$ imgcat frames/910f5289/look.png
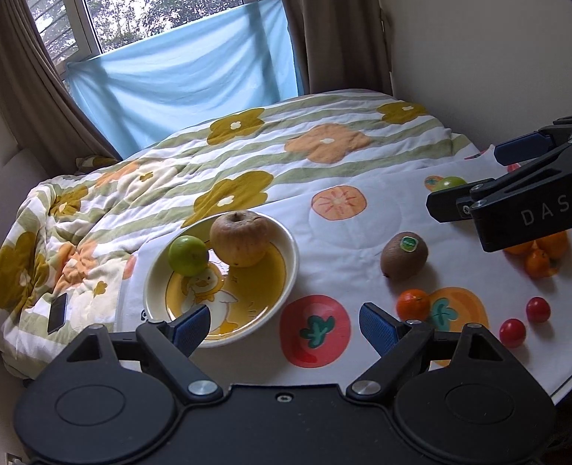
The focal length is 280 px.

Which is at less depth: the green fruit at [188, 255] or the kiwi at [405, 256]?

The kiwi

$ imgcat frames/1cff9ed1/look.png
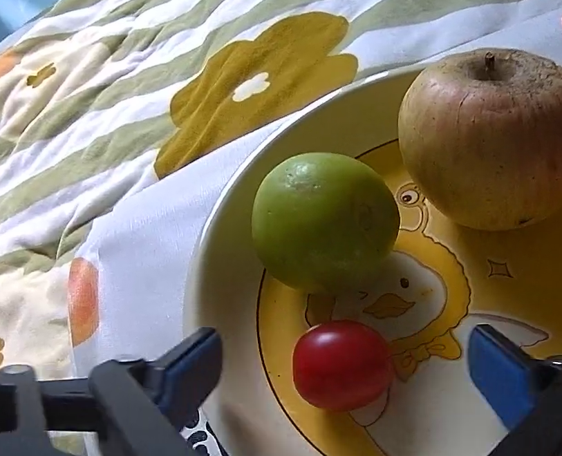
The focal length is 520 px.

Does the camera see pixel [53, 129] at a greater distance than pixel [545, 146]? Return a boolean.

True

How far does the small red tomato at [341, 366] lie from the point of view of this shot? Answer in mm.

160 millimetres

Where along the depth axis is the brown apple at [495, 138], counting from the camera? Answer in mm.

150 millimetres

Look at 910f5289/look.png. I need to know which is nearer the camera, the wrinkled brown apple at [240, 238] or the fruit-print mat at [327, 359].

The fruit-print mat

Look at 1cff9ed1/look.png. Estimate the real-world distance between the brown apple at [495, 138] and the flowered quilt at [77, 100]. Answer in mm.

741 millimetres

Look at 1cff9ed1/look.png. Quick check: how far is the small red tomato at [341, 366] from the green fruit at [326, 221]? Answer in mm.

48 millimetres

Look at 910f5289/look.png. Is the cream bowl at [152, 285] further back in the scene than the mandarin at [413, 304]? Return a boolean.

True

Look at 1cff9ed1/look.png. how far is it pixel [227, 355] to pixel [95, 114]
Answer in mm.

636 millimetres

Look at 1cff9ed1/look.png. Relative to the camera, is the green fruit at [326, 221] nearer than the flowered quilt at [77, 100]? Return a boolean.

True

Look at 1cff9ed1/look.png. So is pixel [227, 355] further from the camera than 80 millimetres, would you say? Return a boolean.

True

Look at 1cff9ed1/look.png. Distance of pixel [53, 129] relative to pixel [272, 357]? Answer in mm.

680 millimetres

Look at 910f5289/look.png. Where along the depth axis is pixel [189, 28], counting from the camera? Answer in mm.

1125 millimetres

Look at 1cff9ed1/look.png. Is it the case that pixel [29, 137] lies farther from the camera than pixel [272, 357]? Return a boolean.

True

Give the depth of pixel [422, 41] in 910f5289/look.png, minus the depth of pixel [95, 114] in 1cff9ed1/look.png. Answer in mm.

209 millimetres

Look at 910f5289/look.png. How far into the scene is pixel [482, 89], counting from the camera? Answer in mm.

745 millimetres

